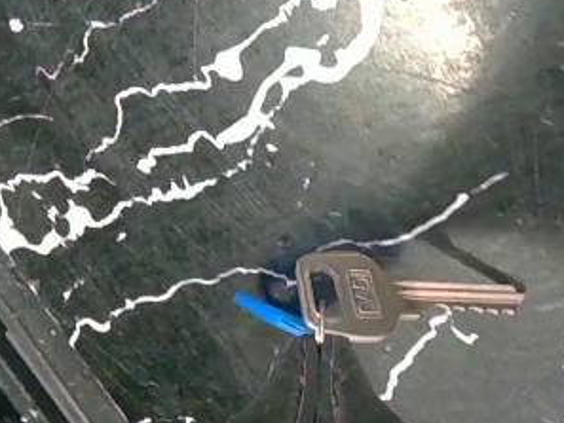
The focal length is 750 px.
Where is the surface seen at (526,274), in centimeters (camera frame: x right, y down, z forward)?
(5.7, 1.4, 16.9)

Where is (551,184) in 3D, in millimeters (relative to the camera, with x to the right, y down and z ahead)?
(58, -6, 158)

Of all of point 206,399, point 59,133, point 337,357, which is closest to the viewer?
point 337,357

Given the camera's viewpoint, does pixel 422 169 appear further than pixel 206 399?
No

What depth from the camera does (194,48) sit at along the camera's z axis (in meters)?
0.179

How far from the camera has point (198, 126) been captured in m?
0.187

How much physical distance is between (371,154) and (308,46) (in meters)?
0.028

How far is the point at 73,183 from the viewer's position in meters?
0.211

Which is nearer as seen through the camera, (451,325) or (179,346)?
(451,325)

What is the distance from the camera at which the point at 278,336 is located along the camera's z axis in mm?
205

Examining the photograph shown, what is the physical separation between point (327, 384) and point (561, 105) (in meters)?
0.080

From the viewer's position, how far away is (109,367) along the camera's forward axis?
23.8 centimetres

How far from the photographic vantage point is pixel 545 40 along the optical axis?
0.147 m

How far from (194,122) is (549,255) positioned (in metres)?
0.091

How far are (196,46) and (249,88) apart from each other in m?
0.016

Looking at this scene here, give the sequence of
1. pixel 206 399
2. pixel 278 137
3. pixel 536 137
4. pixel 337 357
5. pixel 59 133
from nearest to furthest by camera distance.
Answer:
pixel 337 357 < pixel 536 137 < pixel 278 137 < pixel 59 133 < pixel 206 399

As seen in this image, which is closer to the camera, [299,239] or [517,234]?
[517,234]

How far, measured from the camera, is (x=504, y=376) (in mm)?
182

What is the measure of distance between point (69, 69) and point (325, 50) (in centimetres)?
7.0

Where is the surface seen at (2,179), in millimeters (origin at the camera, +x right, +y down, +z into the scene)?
(-80, -9, 221)

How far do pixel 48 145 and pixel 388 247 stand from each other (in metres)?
0.098

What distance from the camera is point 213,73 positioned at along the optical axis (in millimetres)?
179

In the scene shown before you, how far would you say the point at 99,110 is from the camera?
0.646 ft
